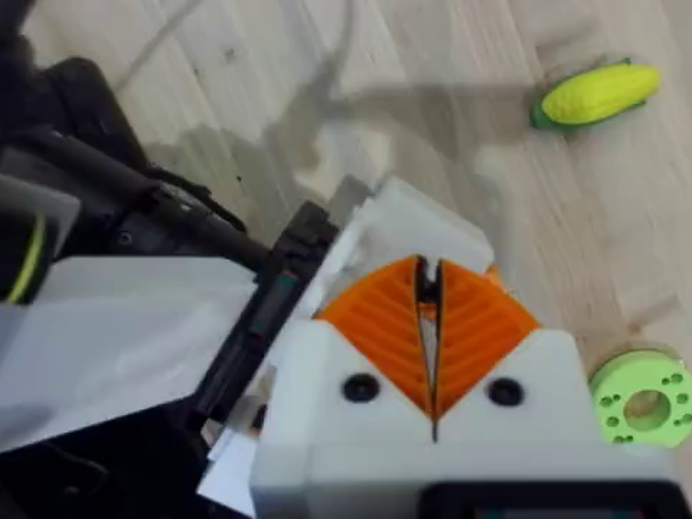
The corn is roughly 1.4 inches across.
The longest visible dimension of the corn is 3.6 inches.
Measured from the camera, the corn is 13.8 inches away.
